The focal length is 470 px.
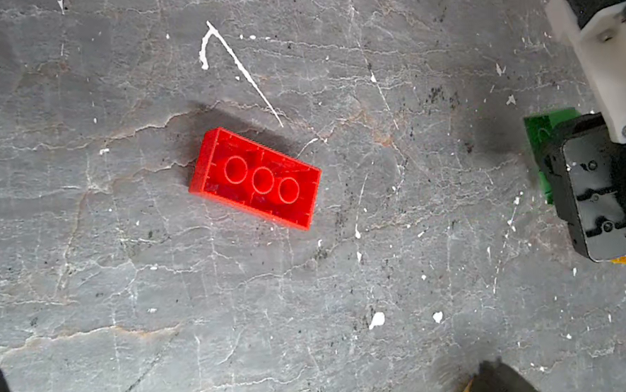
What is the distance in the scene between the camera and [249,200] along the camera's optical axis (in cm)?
24.4

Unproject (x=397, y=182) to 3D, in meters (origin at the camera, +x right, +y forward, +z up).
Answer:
(0.053, 0.322, 0.010)

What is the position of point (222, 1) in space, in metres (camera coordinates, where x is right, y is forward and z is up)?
(-0.050, 0.249, 0.102)

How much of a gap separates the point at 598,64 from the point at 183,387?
266 millimetres

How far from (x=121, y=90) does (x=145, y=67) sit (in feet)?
0.055

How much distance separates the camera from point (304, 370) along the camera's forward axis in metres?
0.281

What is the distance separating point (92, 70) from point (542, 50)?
0.363 m

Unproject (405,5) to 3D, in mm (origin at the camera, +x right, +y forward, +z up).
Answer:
(62, 328, 125)

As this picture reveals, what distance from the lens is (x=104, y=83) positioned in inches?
8.45

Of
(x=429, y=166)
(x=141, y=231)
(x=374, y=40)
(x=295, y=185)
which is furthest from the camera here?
(x=429, y=166)

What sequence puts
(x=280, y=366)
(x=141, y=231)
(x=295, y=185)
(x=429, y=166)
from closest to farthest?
(x=141, y=231), (x=295, y=185), (x=280, y=366), (x=429, y=166)

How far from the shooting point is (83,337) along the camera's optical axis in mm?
213

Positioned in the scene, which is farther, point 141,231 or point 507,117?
point 507,117

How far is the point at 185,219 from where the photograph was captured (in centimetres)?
23.9

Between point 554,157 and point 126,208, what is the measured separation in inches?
9.02

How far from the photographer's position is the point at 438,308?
34.1cm

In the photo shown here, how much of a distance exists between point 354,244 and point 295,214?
2.37 inches

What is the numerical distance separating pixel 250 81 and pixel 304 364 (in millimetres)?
151

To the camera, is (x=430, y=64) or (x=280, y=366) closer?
(x=280, y=366)

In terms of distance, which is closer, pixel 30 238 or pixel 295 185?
pixel 30 238

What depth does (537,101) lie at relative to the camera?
1.339ft

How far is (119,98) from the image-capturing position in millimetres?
219

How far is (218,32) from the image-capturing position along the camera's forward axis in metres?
0.248
